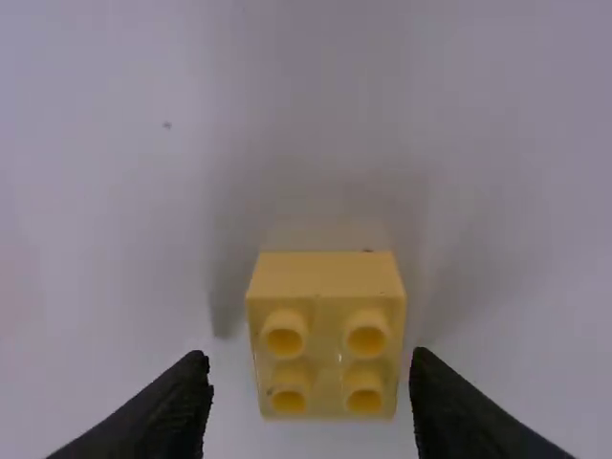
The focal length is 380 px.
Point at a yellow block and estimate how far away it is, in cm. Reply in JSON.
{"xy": [325, 336], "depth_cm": 7.5}
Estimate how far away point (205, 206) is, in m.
0.087
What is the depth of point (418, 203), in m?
0.085
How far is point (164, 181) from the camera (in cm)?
8.4
